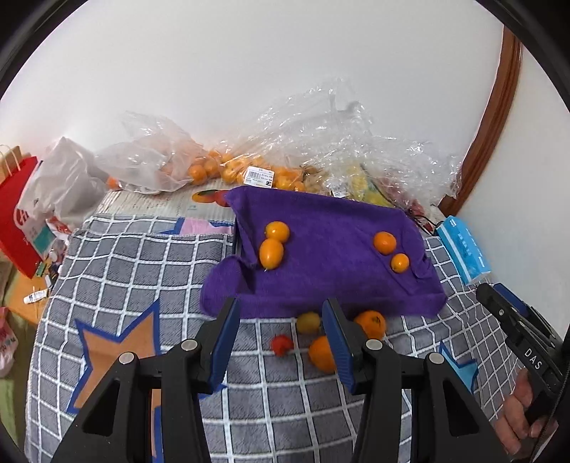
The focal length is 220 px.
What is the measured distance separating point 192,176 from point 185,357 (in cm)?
37.6

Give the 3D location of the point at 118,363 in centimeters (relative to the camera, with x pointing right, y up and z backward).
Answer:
(-6.1, -4.4, -5.7)

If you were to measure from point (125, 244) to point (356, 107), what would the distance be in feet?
1.677

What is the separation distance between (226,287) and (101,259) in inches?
7.86

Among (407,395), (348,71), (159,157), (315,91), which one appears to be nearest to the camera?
(407,395)

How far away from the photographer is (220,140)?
1.345ft

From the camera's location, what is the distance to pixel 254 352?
0.216 metres

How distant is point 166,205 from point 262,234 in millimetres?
179

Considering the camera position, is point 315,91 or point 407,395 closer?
point 407,395

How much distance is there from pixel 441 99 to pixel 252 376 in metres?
0.699

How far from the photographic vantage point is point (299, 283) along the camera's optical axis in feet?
0.928

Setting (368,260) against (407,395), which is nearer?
(407,395)

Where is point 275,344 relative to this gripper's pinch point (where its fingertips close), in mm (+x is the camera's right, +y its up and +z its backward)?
(-6, -67, -83)

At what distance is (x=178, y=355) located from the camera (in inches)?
2.64

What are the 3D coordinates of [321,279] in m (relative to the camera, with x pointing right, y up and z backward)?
(0.054, -0.044, -0.295)

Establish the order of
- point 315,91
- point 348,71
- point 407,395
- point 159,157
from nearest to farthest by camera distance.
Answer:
point 407,395 < point 159,157 < point 315,91 < point 348,71

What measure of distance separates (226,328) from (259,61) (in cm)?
44.9

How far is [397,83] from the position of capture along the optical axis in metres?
0.339

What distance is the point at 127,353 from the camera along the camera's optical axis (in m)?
0.063

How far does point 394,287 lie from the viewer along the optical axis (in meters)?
0.309

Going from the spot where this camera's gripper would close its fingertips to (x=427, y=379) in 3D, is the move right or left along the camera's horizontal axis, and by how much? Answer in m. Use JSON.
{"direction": "right", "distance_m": 0.052}

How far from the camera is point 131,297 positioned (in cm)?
22.3

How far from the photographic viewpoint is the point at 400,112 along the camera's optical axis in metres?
0.395

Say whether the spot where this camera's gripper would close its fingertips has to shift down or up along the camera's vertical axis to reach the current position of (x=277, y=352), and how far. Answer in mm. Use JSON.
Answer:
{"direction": "down", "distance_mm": 76}

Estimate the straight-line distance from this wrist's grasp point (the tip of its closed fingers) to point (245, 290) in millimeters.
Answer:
119

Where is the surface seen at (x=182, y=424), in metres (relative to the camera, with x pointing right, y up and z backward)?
(-0.026, -0.047, -0.040)
